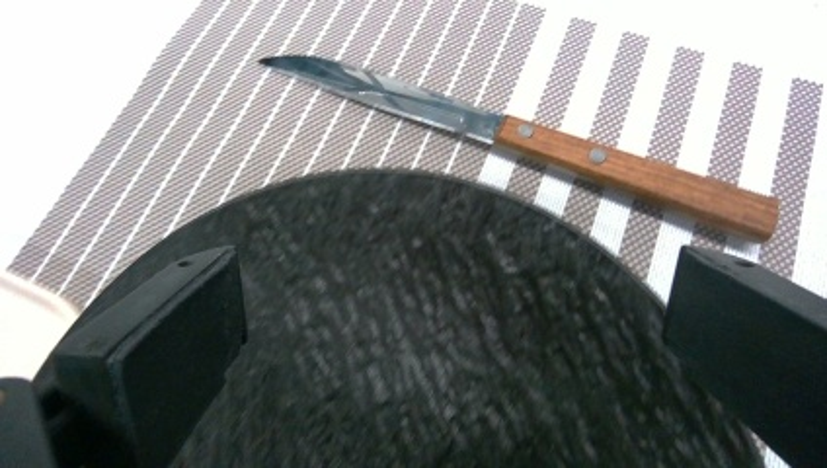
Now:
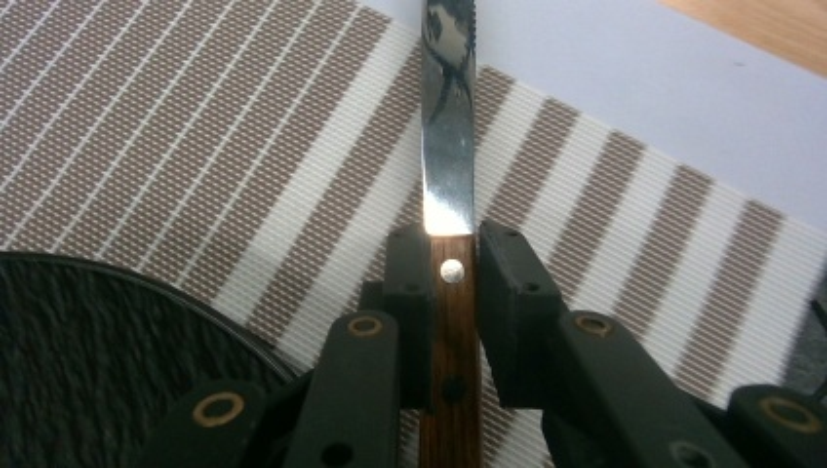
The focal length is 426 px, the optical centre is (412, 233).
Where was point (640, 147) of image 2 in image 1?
[757, 70]
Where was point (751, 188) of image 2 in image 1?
out of view
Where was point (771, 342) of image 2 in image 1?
out of view
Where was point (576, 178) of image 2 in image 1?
[715, 97]
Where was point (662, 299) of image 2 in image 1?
[808, 172]
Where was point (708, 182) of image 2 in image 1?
[819, 87]
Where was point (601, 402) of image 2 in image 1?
on the gripper
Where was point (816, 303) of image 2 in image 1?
out of view
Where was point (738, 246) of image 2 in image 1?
out of view
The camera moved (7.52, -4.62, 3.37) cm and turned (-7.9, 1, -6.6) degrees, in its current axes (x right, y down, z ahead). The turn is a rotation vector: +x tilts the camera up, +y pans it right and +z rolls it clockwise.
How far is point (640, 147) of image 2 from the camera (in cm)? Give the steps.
In image 1: (757, 70)
Lens distortion: small
Without the rotation = (757, 70) rotated by (7.9, -1, 6.6) degrees = (785, 45)
Disparity in x = 785 − 640 = 145 px
Pixels from centre = 785 − 412 = 373 px
Depth = (focal length × move right − pixels from centre × move ahead) / disparity = (426 × 7.52 − 373 × 3.37) / 145 = (3203.52 − 1257.01) / 145 = 1946.51 / 145 = 13.4 cm
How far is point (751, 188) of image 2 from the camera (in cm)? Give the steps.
In image 1: out of view, so can't triangulate
Estimated depth ≈ 12.8 cm
